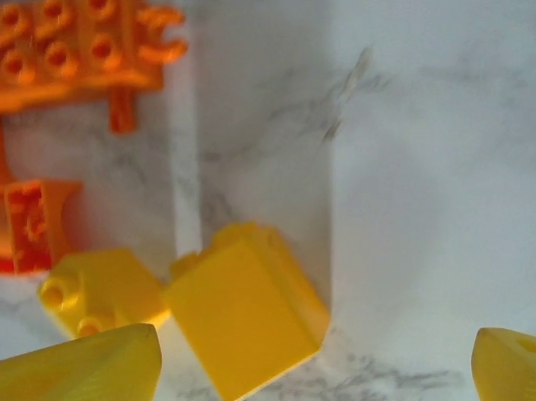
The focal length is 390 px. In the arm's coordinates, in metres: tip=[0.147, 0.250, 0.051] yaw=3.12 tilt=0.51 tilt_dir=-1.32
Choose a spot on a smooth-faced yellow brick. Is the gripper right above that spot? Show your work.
Smooth-faced yellow brick: pixel (250, 323)
Going straight down, the gripper lands at: (326, 327)
Offset right in the picture ≈ -0.019 m
Offset up in the picture ≈ 0.002 m
Picture right, in the arm's axes = (cos(yaw), sin(yaw)) = (cos(3.12), sin(3.12)) = (-1.000, 0.022)
Picture up, in the arm's axes = (-sin(yaw), cos(yaw)) = (-0.022, -1.000)
Move = offset right × picture right + offset up × picture up = -0.019 × (-1.000, 0.022) + 0.002 × (-0.022, -1.000) = (0.019, -0.002) m
Goal = tip + move = (0.147, 0.250) + (0.019, -0.002) = (0.166, 0.248) m
Length of the move = √(0.019² + (-0.002)²) = 0.019 m
Lined up (within 0.02 m)? 0.019 < 0.02, so yes
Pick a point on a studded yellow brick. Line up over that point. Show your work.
Studded yellow brick: pixel (96, 293)
Going straight down, the gripper lands at: (326, 327)
Offset right in the picture ≈ -0.069 m
Offset up in the picture ≈ 0.008 m
Picture right, in the arm's axes = (cos(yaw), sin(yaw)) = (cos(3.12), sin(3.12)) = (-1.000, 0.022)
Picture up, in the arm's axes = (-sin(yaw), cos(yaw)) = (-0.022, -1.000)
Move = offset right × picture right + offset up × picture up = -0.069 × (-1.000, 0.022) + 0.008 × (-0.022, -1.000) = (0.069, -0.010) m
Goal = tip + move = (0.147, 0.250) + (0.069, -0.010) = (0.216, 0.240) m
Length of the move = √(0.069² + (-0.010)²) = 0.070 m
Already lined up (within 0.02 m)? 0.070 ≥ 0.02, so no
